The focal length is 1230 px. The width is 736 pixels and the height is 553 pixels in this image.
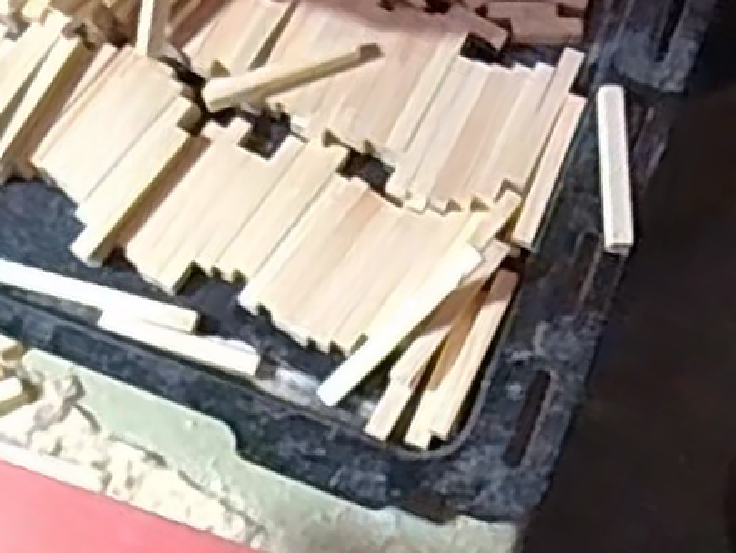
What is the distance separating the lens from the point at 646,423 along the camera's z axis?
1133 mm

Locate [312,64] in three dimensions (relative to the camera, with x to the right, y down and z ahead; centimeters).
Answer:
(-2.3, -8.5, 49.4)

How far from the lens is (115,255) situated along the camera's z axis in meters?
0.483

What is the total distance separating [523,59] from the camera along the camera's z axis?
1.650ft

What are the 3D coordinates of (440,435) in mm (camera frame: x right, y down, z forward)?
(26, 58, 452)

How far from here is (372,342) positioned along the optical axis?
465 millimetres

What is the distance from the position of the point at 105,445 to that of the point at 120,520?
0.132 metres

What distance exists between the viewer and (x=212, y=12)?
19.70 inches

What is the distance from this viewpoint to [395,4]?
51.1 cm

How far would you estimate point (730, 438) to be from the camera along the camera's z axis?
1125mm

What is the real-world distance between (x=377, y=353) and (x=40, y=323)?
127 millimetres

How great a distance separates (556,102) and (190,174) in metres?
0.149

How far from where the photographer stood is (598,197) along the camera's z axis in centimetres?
47.3

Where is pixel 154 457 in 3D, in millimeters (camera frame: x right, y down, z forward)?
(-81, 68, 462)

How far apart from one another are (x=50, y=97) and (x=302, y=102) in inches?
4.16

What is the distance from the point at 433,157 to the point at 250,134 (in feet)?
0.249

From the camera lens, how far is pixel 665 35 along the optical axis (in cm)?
49.8

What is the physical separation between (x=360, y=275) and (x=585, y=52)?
0.433ft
